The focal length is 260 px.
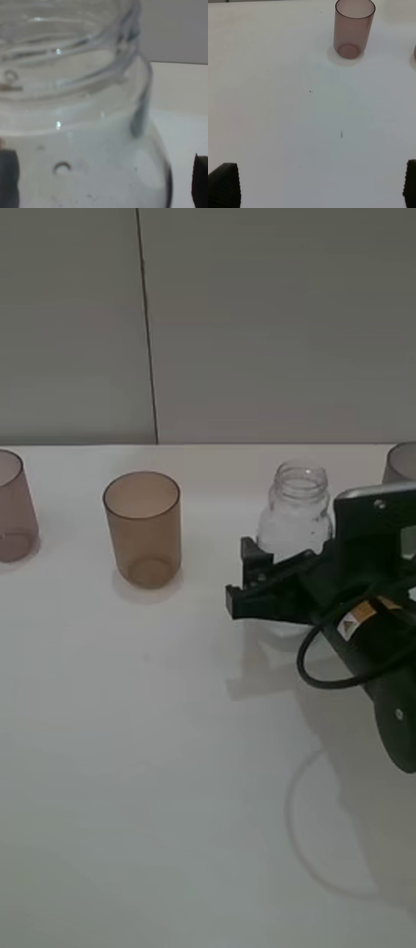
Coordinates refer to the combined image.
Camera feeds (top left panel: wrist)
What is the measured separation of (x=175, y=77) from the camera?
15.80 inches

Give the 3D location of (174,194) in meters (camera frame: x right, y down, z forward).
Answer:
(0.067, 0.087, 0.257)

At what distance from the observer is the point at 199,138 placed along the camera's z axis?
1.028 ft

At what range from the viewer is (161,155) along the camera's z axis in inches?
11.46

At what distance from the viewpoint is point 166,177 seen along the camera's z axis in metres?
0.27

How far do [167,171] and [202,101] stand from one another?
13.2 centimetres

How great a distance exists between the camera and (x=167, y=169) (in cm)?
27.8

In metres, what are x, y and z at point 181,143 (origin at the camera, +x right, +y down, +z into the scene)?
(0.089, 0.045, 0.306)

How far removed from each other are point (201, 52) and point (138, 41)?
0.09 meters

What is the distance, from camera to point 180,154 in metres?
0.29

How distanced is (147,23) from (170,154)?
20.7cm

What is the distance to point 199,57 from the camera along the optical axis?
410 millimetres

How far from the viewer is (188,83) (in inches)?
15.39
